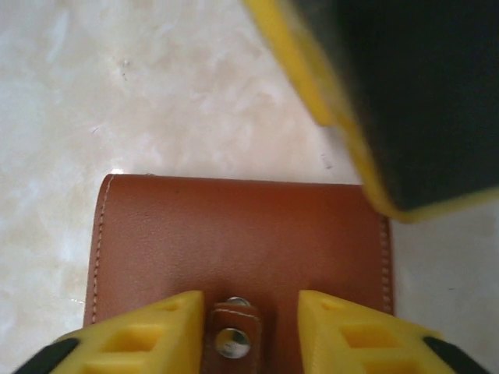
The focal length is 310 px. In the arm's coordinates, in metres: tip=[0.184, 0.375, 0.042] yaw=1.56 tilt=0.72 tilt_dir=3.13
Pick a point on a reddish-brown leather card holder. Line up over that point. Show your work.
Reddish-brown leather card holder: at (260, 241)
Where the gripper would land: (251, 306)
Gap right in the picture: about 0.003 m
Gap up in the picture: about 0.020 m
Picture right, in the arm's axes = (cos(yaw), sin(yaw)) = (cos(1.56), sin(1.56)) = (0.011, 1.000)
Picture up, in the arm's axes = (-sin(yaw), cos(yaw)) = (-1.000, 0.011)
Move = gap right * picture right + gap up * picture up = 0.003 * (0.011, 1.000) + 0.020 * (-1.000, 0.011) = (-0.020, 0.003) m
Goal = tip + move = (0.184, 0.375) + (-0.020, 0.003) = (0.164, 0.378) m
Length of the move = sqrt((-0.020)^2 + 0.003^2) = 0.02022 m
Lined up before the move (within 0.02 m)? 0.02022 >= 0.02, so no
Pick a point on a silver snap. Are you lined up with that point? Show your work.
Silver snap: at (232, 344)
Where the gripper would land: (251, 306)
Gap right in the picture: about -0.006 m
Gap up in the picture: about -0.011 m
Picture right, in the arm's axes = (cos(yaw), sin(yaw)) = (cos(1.56), sin(1.56)) = (0.011, 1.000)
Picture up, in the arm's axes = (-sin(yaw), cos(yaw)) = (-1.000, 0.011)
Move = gap right * picture right + gap up * picture up = -0.006 * (0.011, 1.000) + (-0.011) * (-1.000, 0.011) = (0.011, -0.006) m
Goal = tip + move = (0.184, 0.375) + (0.011, -0.006) = (0.195, 0.369) m
Length of the move = sqrt(0.011^2 + (-0.006)^2) = 0.013 m
Lined up (within 0.02 m)? 0.013 < 0.02, so yes
